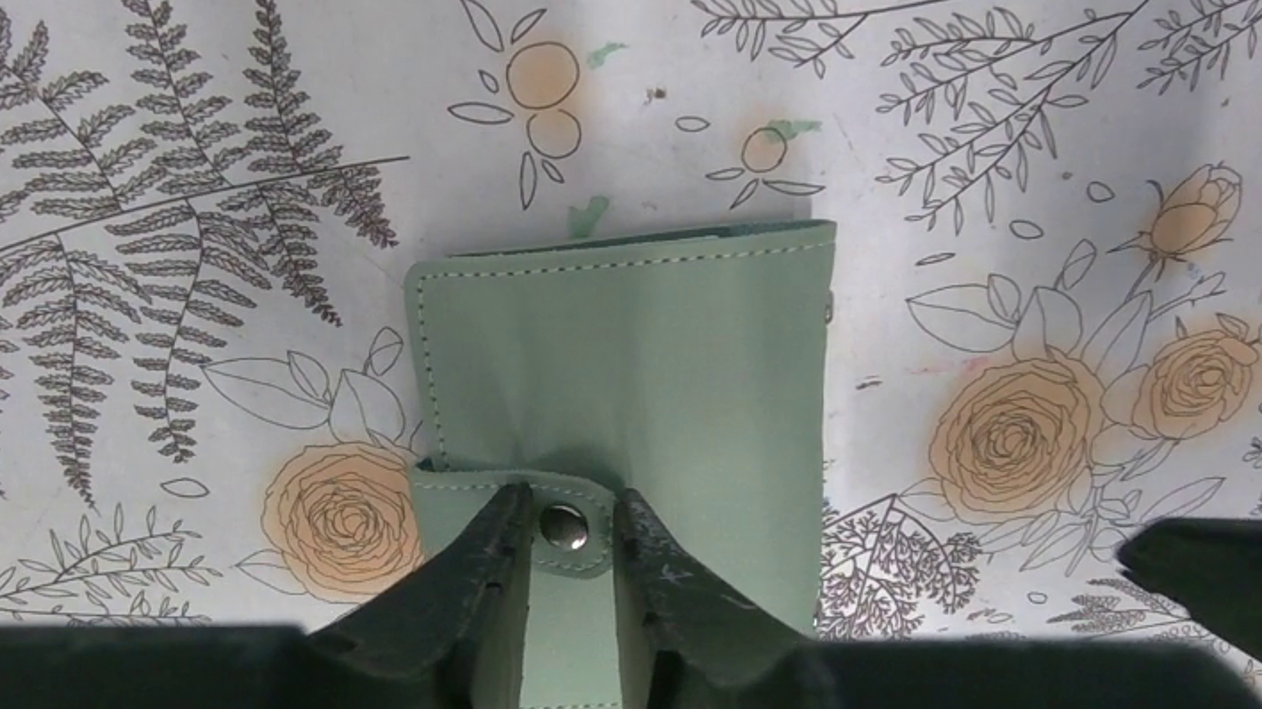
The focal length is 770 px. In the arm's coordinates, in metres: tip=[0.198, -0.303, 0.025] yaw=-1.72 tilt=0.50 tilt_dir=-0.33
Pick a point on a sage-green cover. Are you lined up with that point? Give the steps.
Sage-green cover: at (622, 353)
Where the gripper would land: (570, 503)
Offset right in the picture ≈ 0.010 m
Offset up in the picture ≈ 0.030 m
Picture right, in the arm's axes = (cos(yaw), sin(yaw)) = (cos(-1.72), sin(-1.72)) = (-0.149, -0.989)
Picture up, in the arm's axes = (-sin(yaw), cos(yaw)) = (0.989, -0.149)
Move = offset right * picture right + offset up * picture up = 0.010 * (-0.149, -0.989) + 0.030 * (0.989, -0.149) = (0.028, -0.014) m
Goal = tip + move = (0.198, -0.303) + (0.028, -0.014) = (0.226, -0.317) m
Distance to move = sqrt(0.028^2 + (-0.014)^2) = 0.031 m
Lined up (within 0.02 m)? 0.031 >= 0.02, so no
